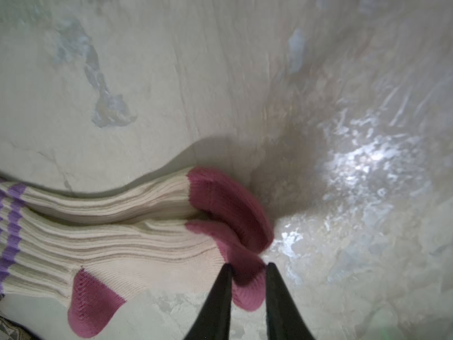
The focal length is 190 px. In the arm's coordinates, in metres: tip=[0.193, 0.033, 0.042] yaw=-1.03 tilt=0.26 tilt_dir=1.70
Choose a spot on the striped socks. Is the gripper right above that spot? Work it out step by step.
Striped socks: pixel (113, 235)
Where the gripper would land: (254, 260)
Gap right in the picture ≈ -0.118 m
Gap up in the picture ≈ -0.020 m, ignoring height (the point only appears above the landing spot because of the viewpoint)
Picture right, in the arm's axes = (cos(yaw), sin(yaw)) = (cos(-1.03), sin(-1.03)) = (0.515, -0.857)
Picture up, in the arm's axes = (-sin(yaw), cos(yaw)) = (0.857, 0.515)
Move = gap right · picture right + gap up · picture up = -0.118 · (0.515, -0.857) + (-0.020) · (0.857, 0.515) = (-0.078, 0.091) m
New position = tip + move = (0.193, 0.033) + (-0.078, 0.091) = (0.115, 0.124) m
Distance to move = √((-0.078)² + 0.091²) = 0.120 m
Lined up (within 0.02 m)? 0.120 ≥ 0.02, so no
